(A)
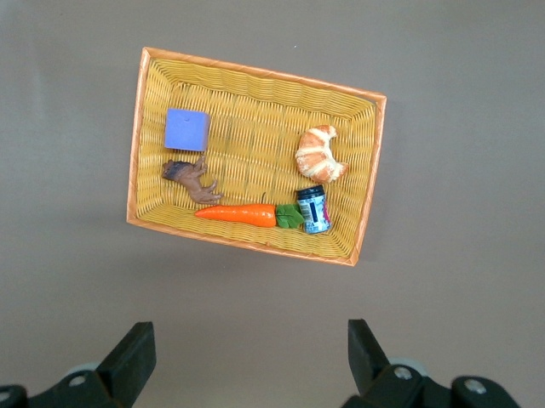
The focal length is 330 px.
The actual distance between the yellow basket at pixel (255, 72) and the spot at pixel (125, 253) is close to 39cm.
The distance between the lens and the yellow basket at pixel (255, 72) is 50cm.
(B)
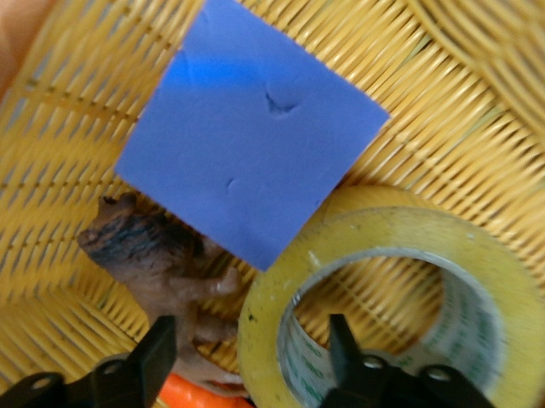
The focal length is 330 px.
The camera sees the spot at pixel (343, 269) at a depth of 16cm.
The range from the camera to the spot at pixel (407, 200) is 12cm.
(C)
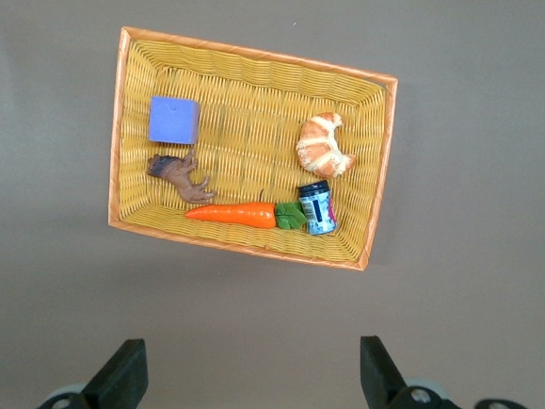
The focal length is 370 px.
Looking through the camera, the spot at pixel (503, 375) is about 61cm away.
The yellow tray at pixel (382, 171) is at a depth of 52cm.
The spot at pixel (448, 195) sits 58cm from the camera.
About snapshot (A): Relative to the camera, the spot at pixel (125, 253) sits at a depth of 59cm.
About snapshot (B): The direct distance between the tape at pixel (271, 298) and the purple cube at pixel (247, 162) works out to 5cm.
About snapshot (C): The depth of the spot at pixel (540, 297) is 59cm.
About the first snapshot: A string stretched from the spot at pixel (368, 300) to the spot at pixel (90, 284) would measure 51cm.
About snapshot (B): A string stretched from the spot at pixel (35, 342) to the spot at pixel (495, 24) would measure 23cm.
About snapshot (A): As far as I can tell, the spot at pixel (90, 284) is 60cm from the camera.
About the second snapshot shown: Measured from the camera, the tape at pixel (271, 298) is 12cm away.
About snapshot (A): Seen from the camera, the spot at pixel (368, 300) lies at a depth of 61cm.
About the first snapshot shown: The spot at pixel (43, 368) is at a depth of 61cm.
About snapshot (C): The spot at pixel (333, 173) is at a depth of 54cm.
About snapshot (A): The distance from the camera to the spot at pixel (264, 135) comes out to 58cm.
